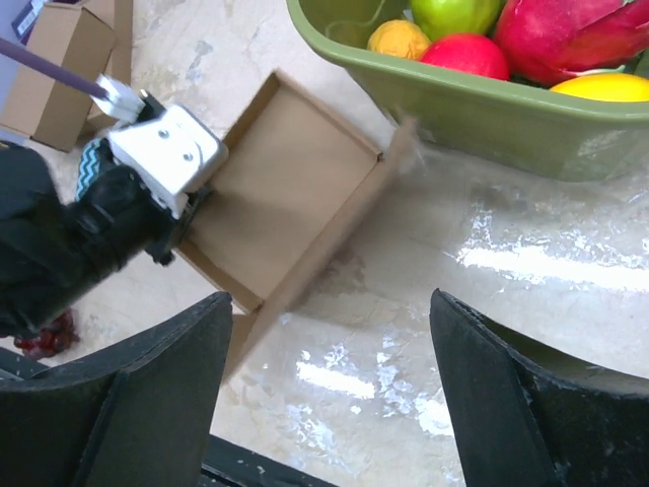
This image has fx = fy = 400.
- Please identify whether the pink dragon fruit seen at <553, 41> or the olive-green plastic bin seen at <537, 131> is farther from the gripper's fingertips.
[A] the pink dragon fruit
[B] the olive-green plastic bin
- [A]
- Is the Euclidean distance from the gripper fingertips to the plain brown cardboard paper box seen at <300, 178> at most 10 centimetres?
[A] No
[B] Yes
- [A]
